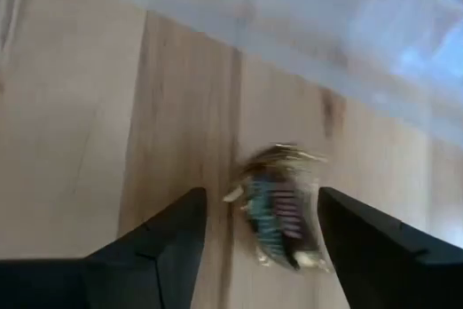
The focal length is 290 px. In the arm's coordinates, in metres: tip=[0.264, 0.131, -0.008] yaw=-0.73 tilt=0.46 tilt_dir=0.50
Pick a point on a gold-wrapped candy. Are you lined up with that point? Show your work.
Gold-wrapped candy: at (279, 216)
Where the gripper would land: (266, 198)
Gap right in the image: about 0.003 m
Gap up in the image: about -0.005 m
Image right, in the arm's axes = (cos(yaw), sin(yaw)) = (cos(-0.73), sin(-0.73)) = (0.745, -0.667)
Image up, in the arm's axes = (-sin(yaw), cos(yaw)) = (0.667, 0.745)
Move = gap right * image right + gap up * image up = 0.003 * (0.745, -0.667) + (-0.005) * (0.667, 0.745) = (-0.001, -0.006) m
Target = tip + move = (0.264, 0.131) + (-0.001, -0.006) = (0.263, 0.125) m
Length of the move = sqrt((-0.001)^2 + (-0.006)^2) = 0.006 m
Lined up (within 0.02 m)? 0.006 < 0.02, so yes
